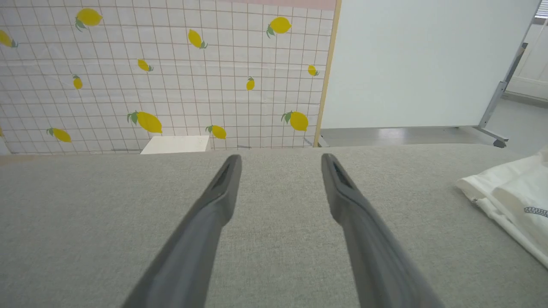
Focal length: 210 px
Question: Could you estimate how far the surface at column 118, row 272 is from the camera? Reply in plain English.
Answer: Its depth is about 17.9cm.

Question: Could you estimate how far the surface at column 120, row 211 is from the camera? Reply in plain English.
Answer: Its depth is about 23.9cm.

Question: Could you estimate how far the surface at column 40, row 125 is from the camera? Reply in plain English.
Answer: Its depth is about 76.5cm.

Question: Could you estimate how far the surface at column 467, row 92 is from the camera? Reply in plain English.
Answer: Its depth is about 118.8cm.

Question: Could you estimate how far the surface at column 191, row 30 is from the camera? Reply in plain English.
Answer: Its depth is about 68.8cm.

Question: Could you estimate how far the surface at column 368, row 63 is from the camera? Reply in plain English.
Answer: Its depth is about 101.6cm.

Question: Check: the surface at column 120, row 32 nearer than 160cm to camera?
Answer: yep

Question: What's the length of the vector from the surface at column 368, row 63 to the surface at column 191, row 30? Reply in plain English.
Answer: My estimate is 80.7cm.

